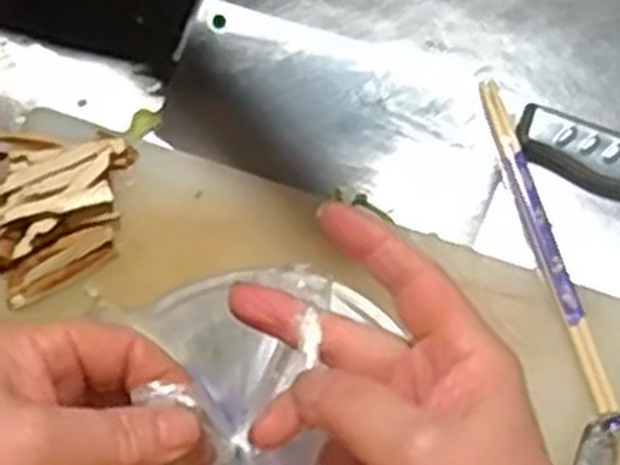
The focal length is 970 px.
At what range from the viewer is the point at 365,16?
22.68 inches

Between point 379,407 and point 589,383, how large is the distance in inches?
8.55

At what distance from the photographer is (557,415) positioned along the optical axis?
0.483m

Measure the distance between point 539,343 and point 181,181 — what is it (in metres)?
0.208

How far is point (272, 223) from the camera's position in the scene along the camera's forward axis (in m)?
0.524

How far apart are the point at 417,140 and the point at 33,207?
207mm

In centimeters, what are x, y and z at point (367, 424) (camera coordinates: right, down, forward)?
(1.8, 5.9, 30.0)

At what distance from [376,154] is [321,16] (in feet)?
0.306

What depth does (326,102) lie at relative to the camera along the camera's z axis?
0.551 m

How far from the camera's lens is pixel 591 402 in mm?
480

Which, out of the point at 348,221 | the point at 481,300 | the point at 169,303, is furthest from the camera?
the point at 481,300

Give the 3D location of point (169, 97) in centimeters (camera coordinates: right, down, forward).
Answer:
(-7.9, -7.7, 56.7)

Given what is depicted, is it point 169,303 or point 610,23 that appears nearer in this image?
point 169,303

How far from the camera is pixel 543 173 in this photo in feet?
1.751

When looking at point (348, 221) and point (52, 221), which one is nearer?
point (348, 221)

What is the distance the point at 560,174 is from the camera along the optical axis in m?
0.535

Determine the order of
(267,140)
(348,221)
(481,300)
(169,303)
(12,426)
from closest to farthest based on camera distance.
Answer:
(12,426) → (348,221) → (169,303) → (481,300) → (267,140)

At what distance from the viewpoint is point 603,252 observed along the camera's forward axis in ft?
1.705

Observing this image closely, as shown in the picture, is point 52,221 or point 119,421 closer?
point 119,421

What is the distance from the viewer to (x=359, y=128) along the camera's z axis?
549mm

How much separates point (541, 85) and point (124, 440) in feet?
1.139

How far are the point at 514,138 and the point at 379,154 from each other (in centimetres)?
7.6

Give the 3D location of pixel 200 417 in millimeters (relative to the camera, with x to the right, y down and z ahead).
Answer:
(-36, 61, 327)
